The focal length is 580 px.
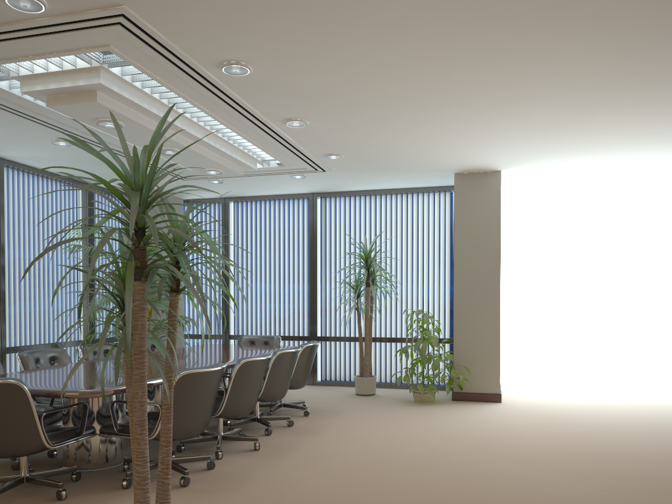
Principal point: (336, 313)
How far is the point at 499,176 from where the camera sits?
7565mm

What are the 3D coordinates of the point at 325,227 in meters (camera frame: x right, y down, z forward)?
(-0.16, -1.37, 9.23)

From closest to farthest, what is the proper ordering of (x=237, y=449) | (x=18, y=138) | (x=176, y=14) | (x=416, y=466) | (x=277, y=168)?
(x=176, y=14) → (x=416, y=466) → (x=237, y=449) → (x=18, y=138) → (x=277, y=168)

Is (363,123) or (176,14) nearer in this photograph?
(176,14)

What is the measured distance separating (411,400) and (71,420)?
4472mm

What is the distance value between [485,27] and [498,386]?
16.4 ft

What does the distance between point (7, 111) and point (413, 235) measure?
18.2ft

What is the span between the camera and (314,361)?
9.16m

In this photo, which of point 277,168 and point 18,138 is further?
point 277,168

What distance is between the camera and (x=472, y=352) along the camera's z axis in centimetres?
770

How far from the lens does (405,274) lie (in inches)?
349

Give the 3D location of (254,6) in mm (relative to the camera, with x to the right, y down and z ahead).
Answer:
(-472, -1774, 3340)

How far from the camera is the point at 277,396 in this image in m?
5.87

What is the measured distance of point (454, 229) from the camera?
25.4 feet

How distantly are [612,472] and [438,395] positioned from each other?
148 inches

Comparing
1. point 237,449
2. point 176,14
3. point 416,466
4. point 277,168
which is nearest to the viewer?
point 176,14

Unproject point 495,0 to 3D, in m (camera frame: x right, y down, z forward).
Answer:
(0.90, -1.77, 3.27)

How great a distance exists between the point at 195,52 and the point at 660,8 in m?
2.91

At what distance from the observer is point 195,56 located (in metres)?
4.03

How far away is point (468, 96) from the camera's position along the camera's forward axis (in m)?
4.81

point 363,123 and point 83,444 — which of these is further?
point 363,123

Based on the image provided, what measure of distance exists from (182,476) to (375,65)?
338 cm

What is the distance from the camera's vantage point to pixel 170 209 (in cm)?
232
